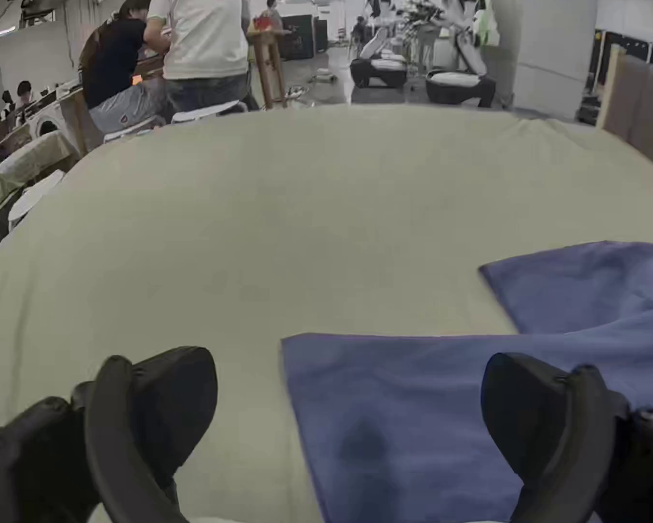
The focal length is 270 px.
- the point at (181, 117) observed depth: 907 mm.
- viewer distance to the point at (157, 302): 241 mm.
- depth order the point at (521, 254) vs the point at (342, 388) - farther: The point at (521, 254).
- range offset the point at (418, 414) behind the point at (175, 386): 86 mm.
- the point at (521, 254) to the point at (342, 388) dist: 229 mm.
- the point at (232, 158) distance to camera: 467 mm.
